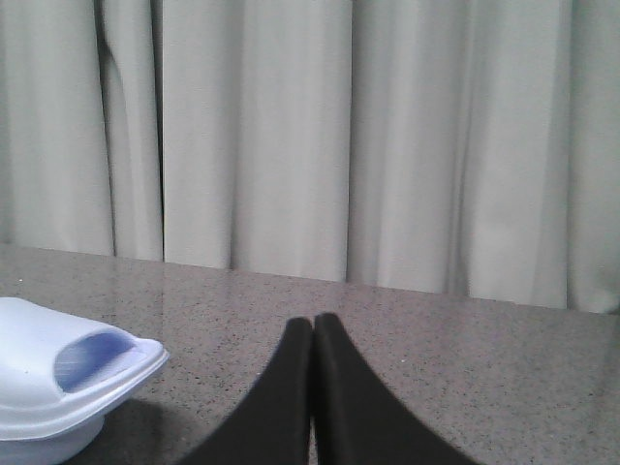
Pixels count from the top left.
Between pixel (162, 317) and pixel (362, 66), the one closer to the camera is pixel (162, 317).
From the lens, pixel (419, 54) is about 596 millimeters away.
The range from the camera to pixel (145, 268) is 667 millimeters.
